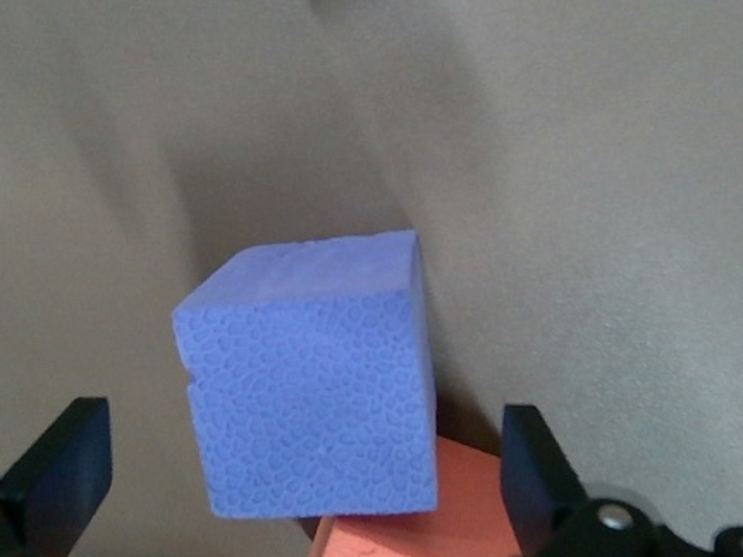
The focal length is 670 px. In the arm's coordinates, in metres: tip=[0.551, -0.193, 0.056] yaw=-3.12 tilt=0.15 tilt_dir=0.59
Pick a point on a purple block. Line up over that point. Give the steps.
Purple block: at (303, 341)
Spot straight below the gripper: (308, 434)
Gap right in the image ≈ 0.000 m
Gap up in the image ≈ 0.025 m
Image right, in the arm's axes = (cos(yaw), sin(yaw)) = (cos(-3.12), sin(-3.12)) = (-1.000, -0.022)
Image up, in the arm's axes = (-sin(yaw), cos(yaw)) = (0.022, -1.000)
Move = gap right × image right + gap up × image up = 0.000 × (-1.000, -0.022) + 0.025 × (0.022, -1.000) = (0.001, -0.025) m
New position = tip + move = (0.551, -0.193) + (0.001, -0.025) = (0.552, -0.218) m
Length of the move = √(0.001² + (-0.025)²) = 0.025 m
Lined up before moving (within 0.02 m)? 0.025 ≥ 0.02, so no
